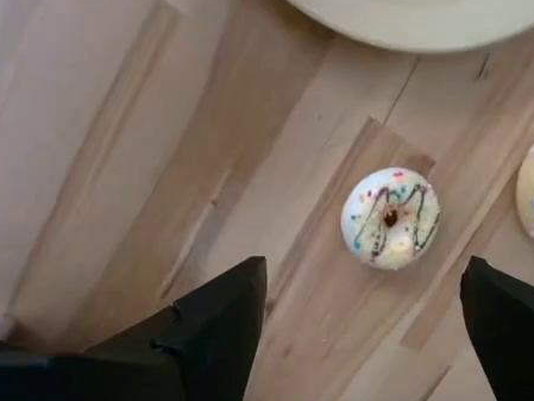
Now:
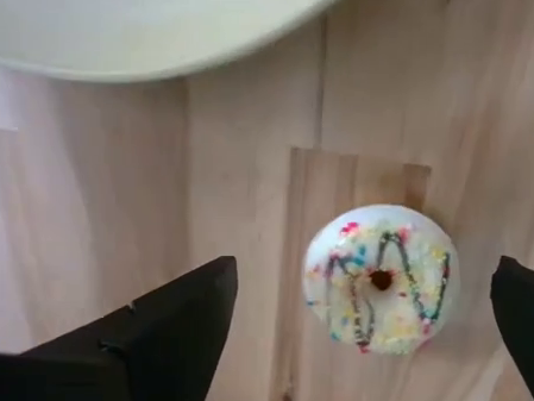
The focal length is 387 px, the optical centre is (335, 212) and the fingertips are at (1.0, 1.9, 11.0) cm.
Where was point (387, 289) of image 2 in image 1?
[393, 225]
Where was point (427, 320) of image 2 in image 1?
[417, 247]
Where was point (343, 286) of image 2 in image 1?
[381, 210]
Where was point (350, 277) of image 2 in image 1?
[387, 206]
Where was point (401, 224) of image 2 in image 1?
[425, 183]
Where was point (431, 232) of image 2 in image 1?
[435, 194]
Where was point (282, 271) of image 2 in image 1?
[321, 198]
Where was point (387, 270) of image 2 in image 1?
[406, 209]
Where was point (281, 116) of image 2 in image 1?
[373, 95]
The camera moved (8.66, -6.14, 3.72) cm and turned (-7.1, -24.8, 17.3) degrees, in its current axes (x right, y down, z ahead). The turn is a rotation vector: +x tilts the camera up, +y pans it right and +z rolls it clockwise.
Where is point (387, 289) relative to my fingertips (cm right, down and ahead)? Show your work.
Match in image 1: (393, 225)
Lens distortion: small
Without the rotation = (393, 225) rotated by (7.1, 24.8, -17.3) degrees = (581, 125)
Parallax in x = 581 - 387 = 194 px
Pixels from centre = 581 - 335 = 246 px
Depth = (focal length × move right - pixels from centre × move ahead) / parallax = (387 × 8.66 - 246 × 3.72) / 194 = (3351.42 - 915.12) / 194 = 2436.3 / 194 = 12.6 cm
Right of the camera = (x - centre x) × depth / focal length = (387 - 335) × 12.6 / 387 = 1.7 cm
Down from the camera = (y - centre y) × depth / focal length = (289 - 212) × 12.6 / 387 = 2.5 cm
From the fingertips = (right, down, depth) - fingertips = (1.7, 2.5, 12.6) - (1.0, 1.9, 11.0) = (0.7, 0.6, 1.6) cm
Between the fingers? maybe
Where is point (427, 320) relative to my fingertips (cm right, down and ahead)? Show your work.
Match in image 1: (417, 247)
Lens distortion: small
Without the rotation = (417, 247) rotated by (7.1, 24.8, -17.3) degrees = (622, 140)
Parallax in x = 622 - 427 = 195 px
Pixels from centre = 622 - 335 = 287 px
Depth = (focal length × move right - pixels from centre × move ahead) / parallax = (387 × 8.66 - 287 × 3.72) / 195 = (3351.42 - 1067.64) / 195 = 2283.78 / 195 = 11.7 cm
Right of the camera = (x - centre x) × depth / focal length = (427 - 335) × 11.7 / 387 = 2.8 cm
Down from the camera = (y - centre y) × depth / focal length = (320 - 212) × 11.7 / 387 = 3.3 cm
From the fingertips = (right, down, depth) - fingertips = (2.8, 3.3, 11.7) - (1.0, 1.9, 11.0) = (1.8, 1.4, 0.7) cm
Between the fingers? maybe
